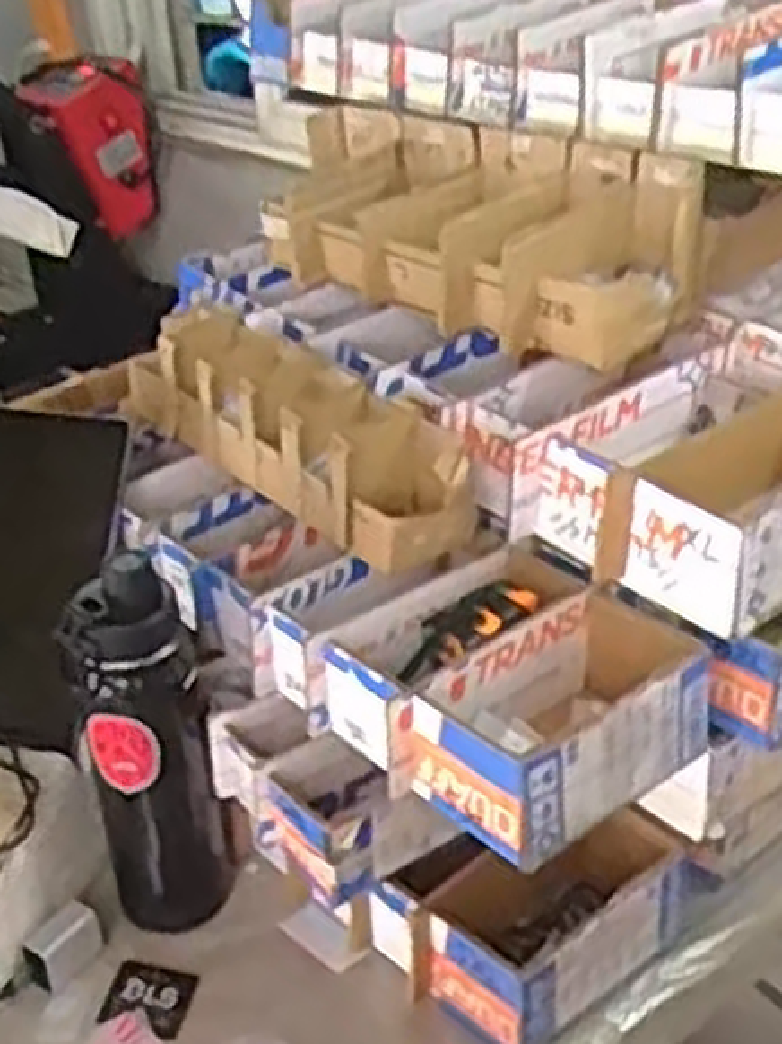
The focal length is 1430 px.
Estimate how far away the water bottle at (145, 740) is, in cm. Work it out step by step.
Opposite edges: (111, 556), (184, 932)
Actual span ≈ 25.5 cm
Span in the image = √((184 - 111)² + (932 - 556)²) = 383 px
Depth = focal length · actual span / span in the image = 1430 · 25.5 / 383 = 95.2 cm
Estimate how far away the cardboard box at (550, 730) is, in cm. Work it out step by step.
Opposite edges: (437, 810), (692, 636)
Actual span ≈ 17.7 cm
Span in the image = √((692 - 437)² + (810 - 636)²) = 309 px
Depth = focal length · actual span / span in the image = 1430 · 17.7 / 309 = 81.9 cm
